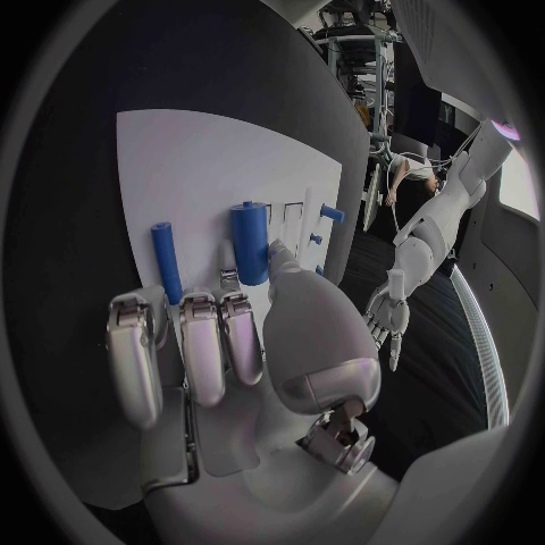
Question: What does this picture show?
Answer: A fisheye view of a robotic hand reaching toward blue cylindrical pieces on a white board, with another robot arm and a person in the background.

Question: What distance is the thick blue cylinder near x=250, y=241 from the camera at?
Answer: approximately 0.129 m

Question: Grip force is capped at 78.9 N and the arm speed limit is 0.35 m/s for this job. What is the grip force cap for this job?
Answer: 78.9 N

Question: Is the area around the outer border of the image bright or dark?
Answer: Dark

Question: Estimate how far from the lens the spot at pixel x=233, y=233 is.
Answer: approximately 0.132 m

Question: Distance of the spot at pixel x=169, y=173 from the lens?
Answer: approximately 0.085 m

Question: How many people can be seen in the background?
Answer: One person

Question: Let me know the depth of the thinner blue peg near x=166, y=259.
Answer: approximately 0.089 m

